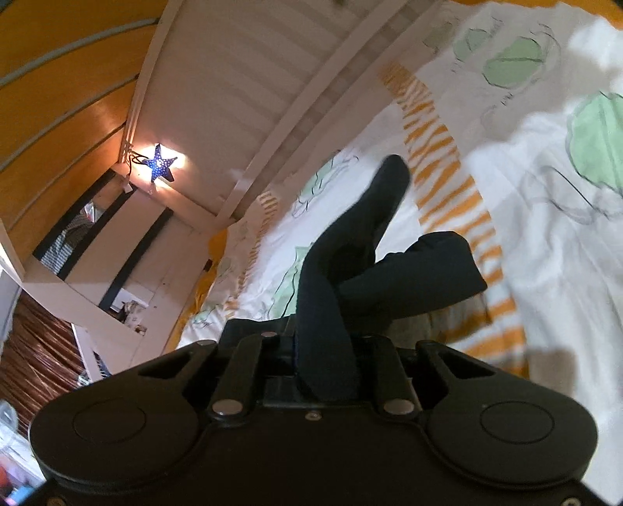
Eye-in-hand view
Of point (435, 484) and point (300, 119), the lower depth value goes to point (435, 484).
Of point (302, 16) and point (88, 243), the lower depth value goes to point (302, 16).
Of point (492, 206) and point (263, 131), the lower depth value goes to point (492, 206).
The distance from the camera to point (178, 329) is 116.1 cm.
Going straight from point (88, 243) to point (435, 484) covers 156.2 cm.
The distance separating point (178, 329) and point (263, 131) is roughly 96.6 cm.
